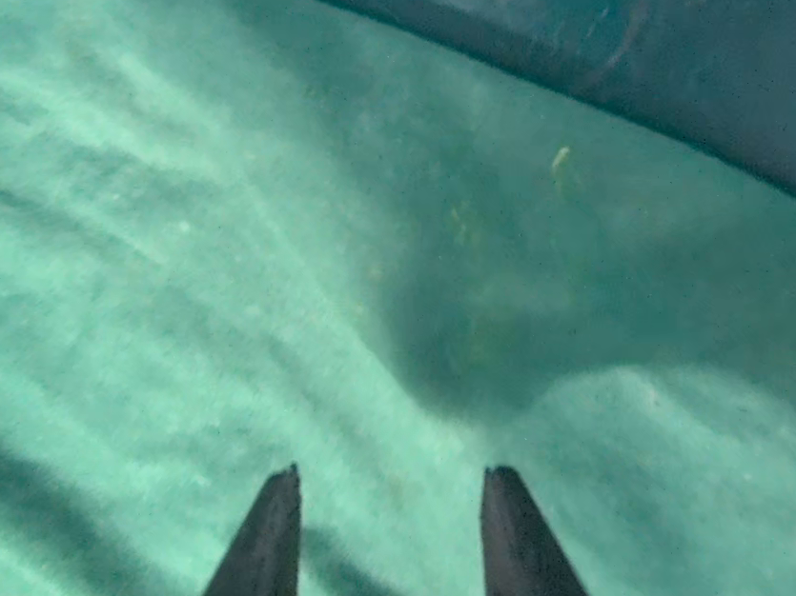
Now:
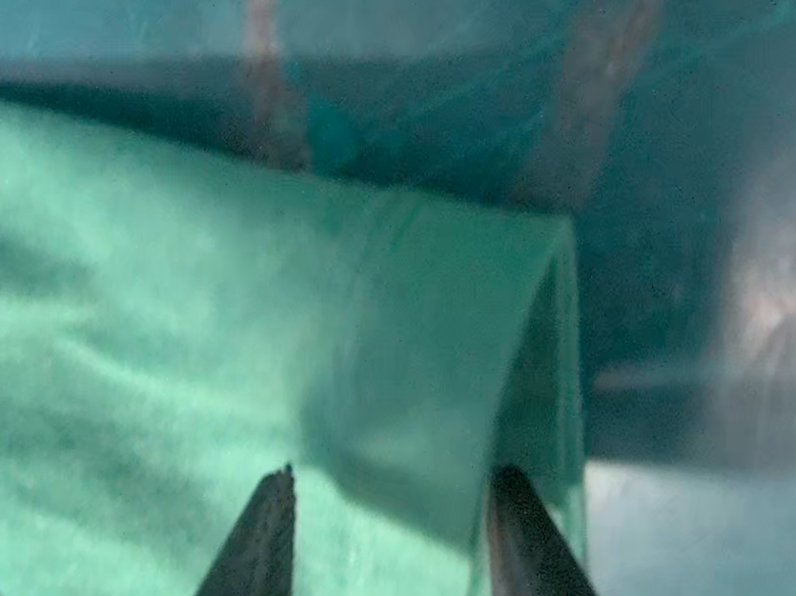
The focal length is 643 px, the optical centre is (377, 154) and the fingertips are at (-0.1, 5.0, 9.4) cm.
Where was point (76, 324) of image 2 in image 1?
[663, 368]
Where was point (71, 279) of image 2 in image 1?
[687, 328]
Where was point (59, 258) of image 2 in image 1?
[684, 305]
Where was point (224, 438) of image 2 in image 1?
[744, 514]
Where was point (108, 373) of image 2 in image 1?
[658, 420]
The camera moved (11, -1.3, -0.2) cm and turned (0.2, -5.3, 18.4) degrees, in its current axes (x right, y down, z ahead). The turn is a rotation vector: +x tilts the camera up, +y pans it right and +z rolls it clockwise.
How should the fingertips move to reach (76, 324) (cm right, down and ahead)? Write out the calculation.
In image 1: (663, 368)
Lens distortion: small
Corrected for the turn = (663, 368) rotated by (-0.2, 5.3, -18.4) degrees = (794, 265)
Parallax in x = 794 - 76 = 718 px
Pixels from centre = 794 - 377 = 417 px
Depth = (focal length · move right - pixels from centre · move ahead) / parallax = (643 · 11 - 417 · (-0.2)) / 718 = (7073 - (-83.4)) / 718 = 7156.4 / 718 = 10.0 cm
Right of the camera = (x - centre x) · depth / focal length = (76 - 377) · 10.0 / 643 = -4.7 cm
Down from the camera = (y - centre y) · depth / focal length = (324 - 154) · 10.0 / 643 = 2.6 cm
From the fingertips = (right, down, depth) - fingertips = (-4.7, 2.6, 10.0) - (-0.1, 5.0, 9.4) = (-4.6, -2.4, 0.6) cm
Between the fingers? no
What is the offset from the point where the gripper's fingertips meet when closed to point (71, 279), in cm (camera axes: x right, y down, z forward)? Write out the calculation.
In image 1: (687, 328)
Lens distortion: small
Corrected for the turn = (687, 328) rotated by (-0.2, 5.3, -18.4) degrees = (806, 217)
Parallax in x = 806 - 71 = 735 px
Pixels from centre = 806 - 377 = 429 px
Depth = (focal length · move right - pixels from centre · move ahead) / parallax = (643 · 11 - 429 · (-0.2)) / 735 = (7073 - (-85.8)) / 735 = 7158.8 / 735 = 9.7 cm
Right of the camera = (x - centre x) · depth / focal length = (71 - 377) · 9.7 / 643 = -4.6 cm
Down from the camera = (y - centre y) · depth / focal length = (279 - 154) · 9.7 / 643 = 1.9 cm
From the fingertips = (right, down, depth) - fingertips = (-4.6, 1.9, 9.7) - (-0.1, 5.0, 9.4) = (-4.5, -3.1, 0.3) cm
Between the fingers? no
